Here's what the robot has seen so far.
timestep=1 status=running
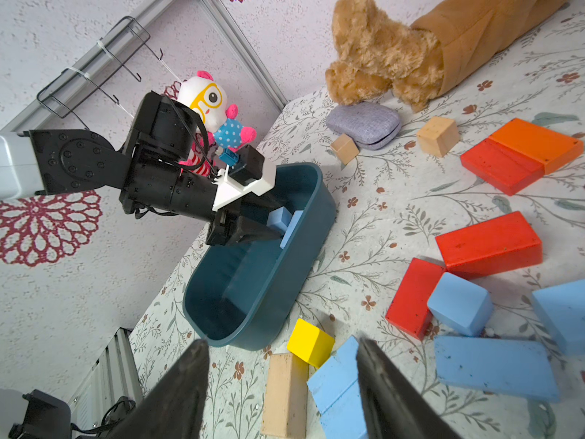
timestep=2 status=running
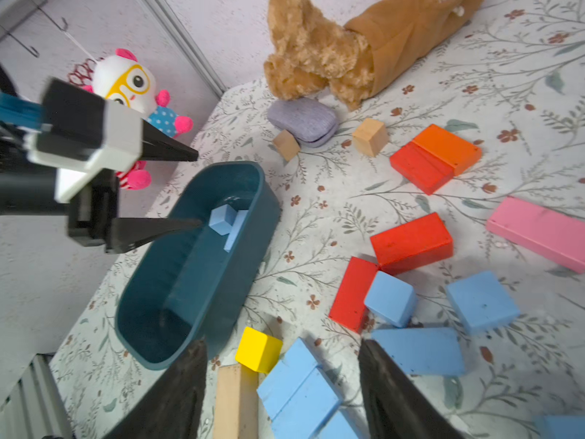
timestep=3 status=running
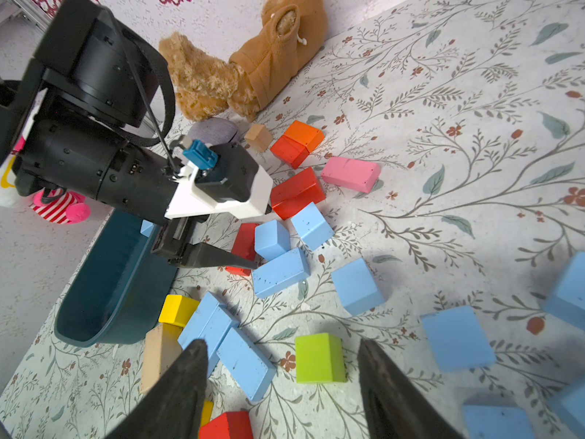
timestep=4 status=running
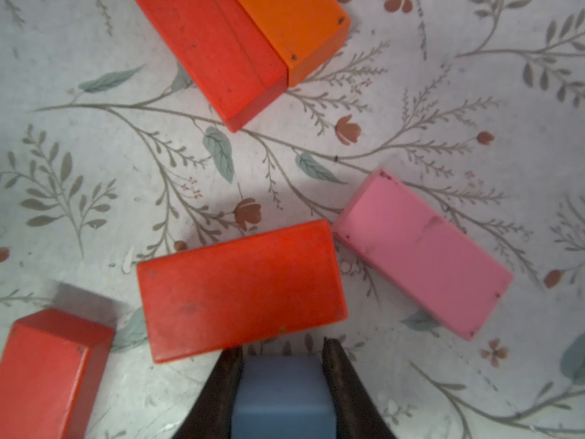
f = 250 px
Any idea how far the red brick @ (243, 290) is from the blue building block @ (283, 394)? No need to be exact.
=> 3 cm
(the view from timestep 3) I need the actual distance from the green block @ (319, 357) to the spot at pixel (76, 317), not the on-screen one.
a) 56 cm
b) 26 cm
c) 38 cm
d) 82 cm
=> c
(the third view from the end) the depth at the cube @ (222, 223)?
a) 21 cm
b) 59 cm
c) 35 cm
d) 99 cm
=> c
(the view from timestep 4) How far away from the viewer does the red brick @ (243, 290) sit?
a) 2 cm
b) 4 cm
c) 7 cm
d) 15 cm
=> c
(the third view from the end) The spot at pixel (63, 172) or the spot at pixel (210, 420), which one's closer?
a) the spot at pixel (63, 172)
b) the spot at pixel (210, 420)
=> a
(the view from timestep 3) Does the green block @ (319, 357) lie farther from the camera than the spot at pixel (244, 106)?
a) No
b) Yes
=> a
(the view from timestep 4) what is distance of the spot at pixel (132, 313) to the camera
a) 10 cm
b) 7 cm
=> a
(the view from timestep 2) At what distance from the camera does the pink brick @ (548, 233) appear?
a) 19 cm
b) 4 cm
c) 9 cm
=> a
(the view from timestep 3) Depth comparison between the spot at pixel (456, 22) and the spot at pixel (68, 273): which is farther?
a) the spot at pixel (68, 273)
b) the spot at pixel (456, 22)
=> a
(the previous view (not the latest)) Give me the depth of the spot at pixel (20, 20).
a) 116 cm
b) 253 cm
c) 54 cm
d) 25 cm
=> c
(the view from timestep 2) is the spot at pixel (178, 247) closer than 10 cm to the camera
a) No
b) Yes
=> a
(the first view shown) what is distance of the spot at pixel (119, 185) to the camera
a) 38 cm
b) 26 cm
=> b
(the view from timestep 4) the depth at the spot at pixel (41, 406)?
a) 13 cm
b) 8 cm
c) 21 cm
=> b
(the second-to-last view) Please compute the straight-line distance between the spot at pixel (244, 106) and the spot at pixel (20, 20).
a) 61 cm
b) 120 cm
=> a
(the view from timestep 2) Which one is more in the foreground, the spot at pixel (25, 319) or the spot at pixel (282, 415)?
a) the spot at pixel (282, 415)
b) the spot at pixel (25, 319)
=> a
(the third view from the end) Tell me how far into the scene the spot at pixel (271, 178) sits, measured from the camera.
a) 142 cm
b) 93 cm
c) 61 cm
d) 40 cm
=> d
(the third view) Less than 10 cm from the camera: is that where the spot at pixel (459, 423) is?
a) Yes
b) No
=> b
